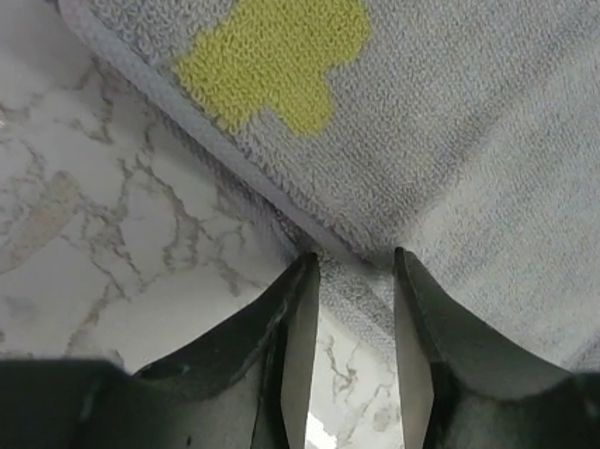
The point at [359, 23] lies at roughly 5.0 in from the camera.
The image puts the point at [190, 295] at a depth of 5.7 in.
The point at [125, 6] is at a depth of 4.1 in.
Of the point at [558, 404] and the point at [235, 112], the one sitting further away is the point at [235, 112].
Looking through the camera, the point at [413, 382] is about 3.8 in away.
